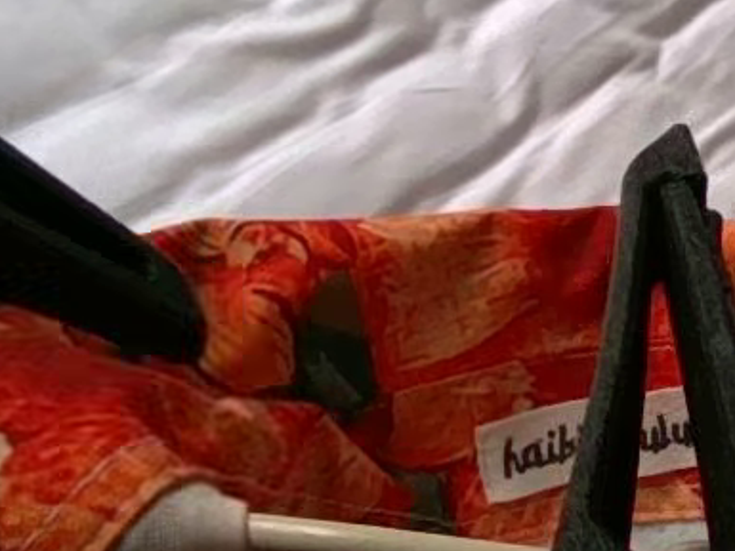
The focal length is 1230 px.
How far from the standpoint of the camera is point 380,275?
0.232 metres

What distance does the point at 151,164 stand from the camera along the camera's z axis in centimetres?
55.0

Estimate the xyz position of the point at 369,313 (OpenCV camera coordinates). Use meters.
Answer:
(0.001, 0.007, 0.232)

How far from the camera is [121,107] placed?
21.95 inches

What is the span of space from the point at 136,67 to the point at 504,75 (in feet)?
0.518

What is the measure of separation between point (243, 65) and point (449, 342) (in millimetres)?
351

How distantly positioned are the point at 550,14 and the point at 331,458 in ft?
1.293

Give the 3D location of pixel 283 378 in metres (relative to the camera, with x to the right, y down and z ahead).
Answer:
(-0.013, 0.018, 0.224)

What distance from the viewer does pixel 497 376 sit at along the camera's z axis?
238 mm

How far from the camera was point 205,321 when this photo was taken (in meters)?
0.216

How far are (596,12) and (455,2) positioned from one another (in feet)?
0.219

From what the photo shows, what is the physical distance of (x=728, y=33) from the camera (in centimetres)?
57.4

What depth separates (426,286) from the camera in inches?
9.21

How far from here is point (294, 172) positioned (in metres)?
0.550

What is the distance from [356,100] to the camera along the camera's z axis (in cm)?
56.2

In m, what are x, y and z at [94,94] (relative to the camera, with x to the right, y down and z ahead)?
(-0.110, -0.077, 0.559)
